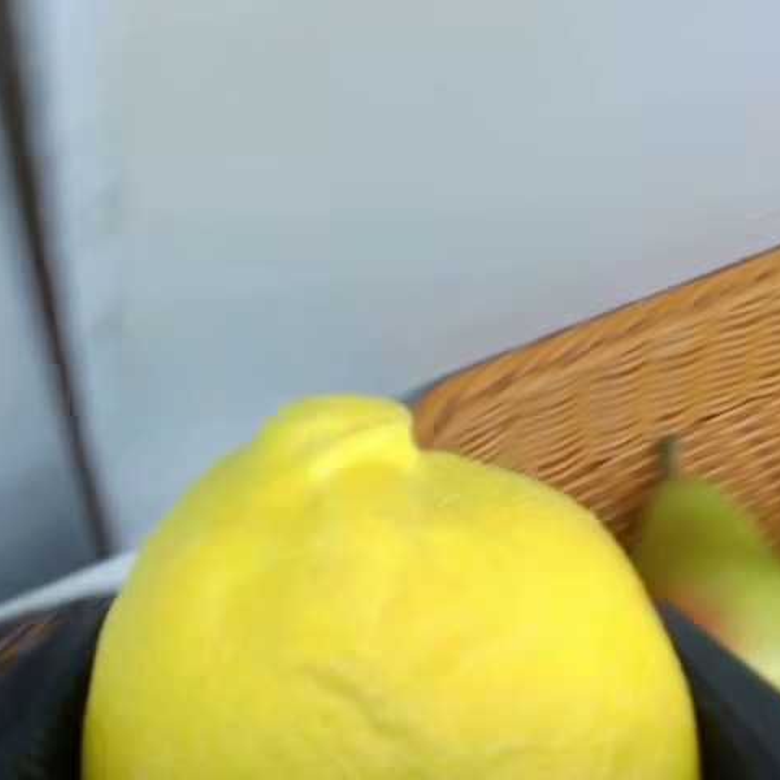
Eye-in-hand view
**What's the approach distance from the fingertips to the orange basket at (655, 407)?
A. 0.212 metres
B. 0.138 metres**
A

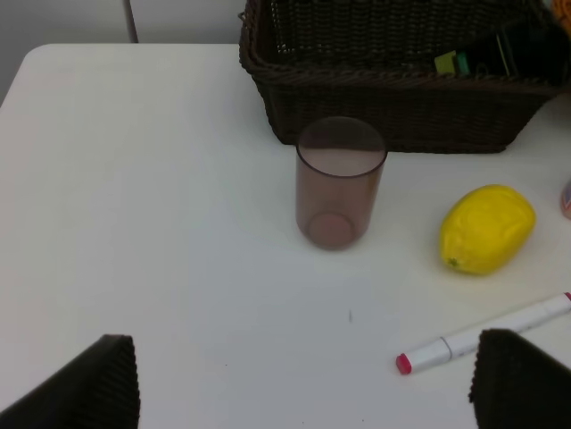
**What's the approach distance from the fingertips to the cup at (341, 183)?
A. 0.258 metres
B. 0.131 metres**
A

